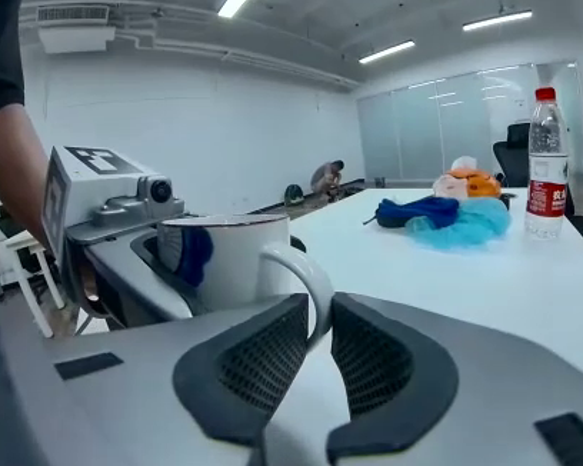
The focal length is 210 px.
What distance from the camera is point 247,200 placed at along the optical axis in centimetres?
403.6

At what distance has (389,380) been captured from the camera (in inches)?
2.67

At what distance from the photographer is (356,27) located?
321.3cm

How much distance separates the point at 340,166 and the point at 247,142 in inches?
78.97

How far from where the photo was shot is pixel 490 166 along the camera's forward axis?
3173 mm

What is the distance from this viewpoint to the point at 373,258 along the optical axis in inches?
12.52

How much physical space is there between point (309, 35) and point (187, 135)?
3.463 m

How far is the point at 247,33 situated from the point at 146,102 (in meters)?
2.107

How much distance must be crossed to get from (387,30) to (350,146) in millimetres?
3069

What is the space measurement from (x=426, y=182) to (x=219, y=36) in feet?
17.101

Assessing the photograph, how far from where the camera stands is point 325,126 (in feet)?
15.508

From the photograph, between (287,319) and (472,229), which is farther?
(472,229)

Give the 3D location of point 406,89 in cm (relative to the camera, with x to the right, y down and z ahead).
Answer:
(270.6, -334.0, 390.2)

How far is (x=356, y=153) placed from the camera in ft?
18.214

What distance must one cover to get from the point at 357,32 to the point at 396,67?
1335 mm

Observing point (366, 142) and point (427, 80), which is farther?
point (366, 142)

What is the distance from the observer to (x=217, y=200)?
3694 millimetres

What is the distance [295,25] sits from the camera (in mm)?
3129

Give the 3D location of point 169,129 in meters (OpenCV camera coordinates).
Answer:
(-1.971, -1.528, 2.945)

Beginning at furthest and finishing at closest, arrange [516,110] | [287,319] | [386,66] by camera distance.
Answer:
[386,66]
[516,110]
[287,319]

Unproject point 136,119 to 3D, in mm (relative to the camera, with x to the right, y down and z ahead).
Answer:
(-2392, -1562, 2627)

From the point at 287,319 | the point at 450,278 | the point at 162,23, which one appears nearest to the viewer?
the point at 287,319

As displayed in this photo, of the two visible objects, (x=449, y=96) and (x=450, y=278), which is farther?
(x=449, y=96)
